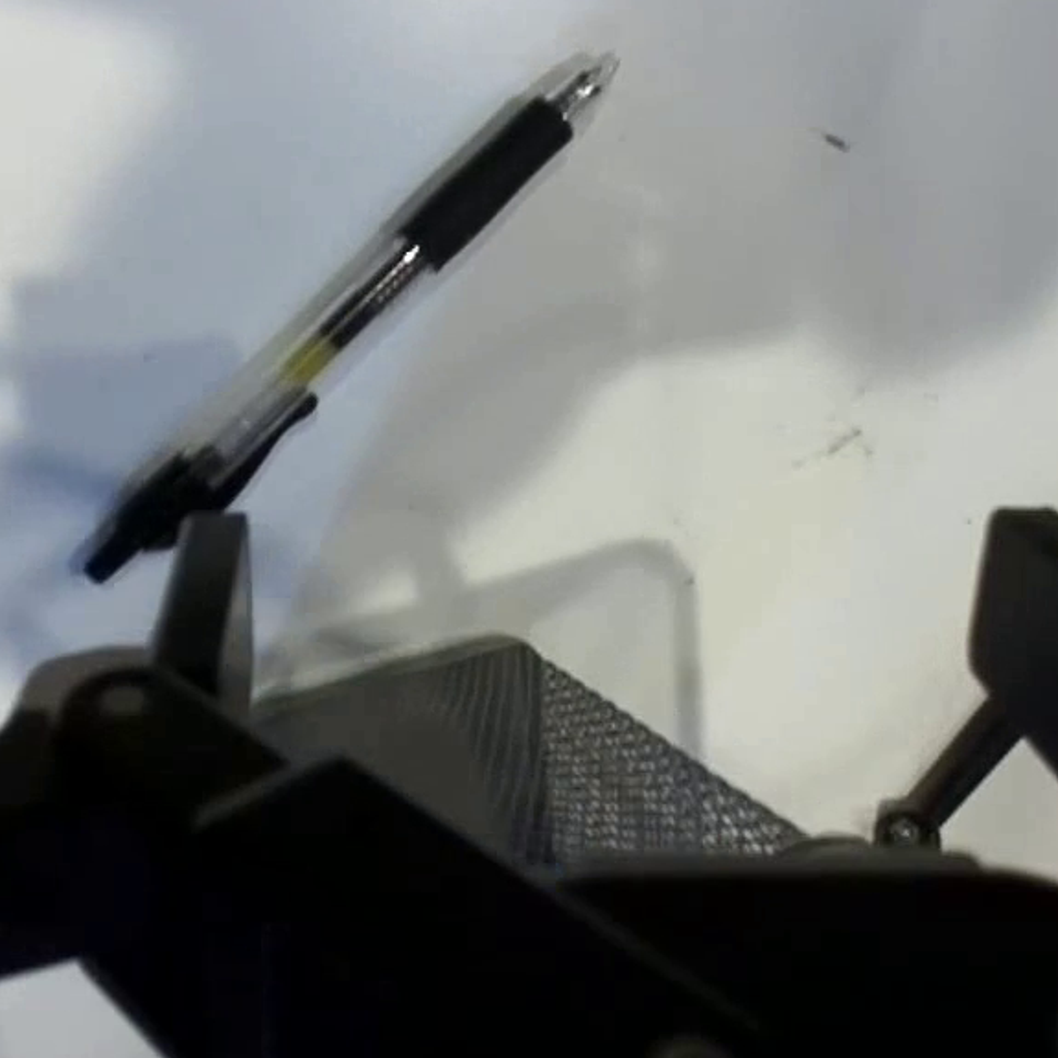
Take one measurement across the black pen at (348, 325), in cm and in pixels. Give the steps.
Real size ≈ 14.5 cm
Opposite edges: (91, 578), (616, 63)
Apparent size = √((616 − 91)² + (578 − 63)²) = 735 px
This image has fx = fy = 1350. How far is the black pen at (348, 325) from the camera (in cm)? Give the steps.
Depth = focal length × real size / apparent size = 1350 × 14.5 / 735 = 26.6 cm
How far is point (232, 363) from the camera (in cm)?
26.3
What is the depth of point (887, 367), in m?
0.314
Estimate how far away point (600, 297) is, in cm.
28.4
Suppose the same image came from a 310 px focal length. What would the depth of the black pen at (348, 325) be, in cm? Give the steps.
Depth = focal length × real size / apparent size = 310 × 14.5 / 735 = 6.1 cm
